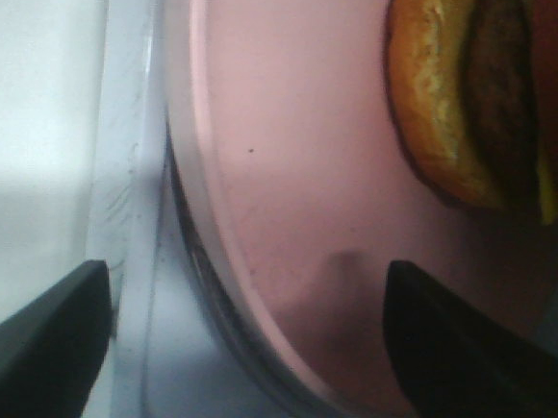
range to the pink plate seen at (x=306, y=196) from gripper tips ... 1.6 inches
shift to point the jaws at the burger ... 2.8 inches to the right, 2.2 inches up
forward reach from the jaw tips to the burger ... 2.2 inches
